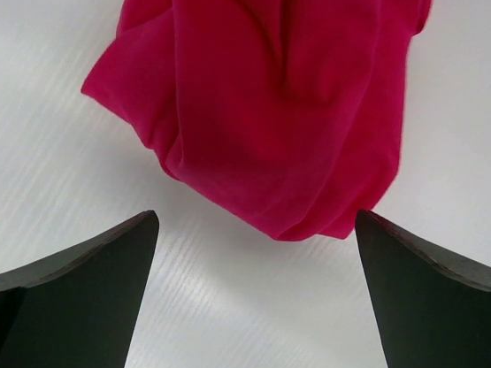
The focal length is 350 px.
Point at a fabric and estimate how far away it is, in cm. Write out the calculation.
Location: (256, 72)
Opposite edges: (117, 35), (403, 111)
Apparent size = √((403 - 117)² + (111 - 35)²) = 296 px
Actual size ≈ 14.0 cm
Distance from the camera = focal length × actual size / apparent size = 350 × 14.0 / 296 = 16.6 cm
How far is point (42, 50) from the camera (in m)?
0.176
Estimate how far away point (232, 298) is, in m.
0.204
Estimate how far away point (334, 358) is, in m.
0.219
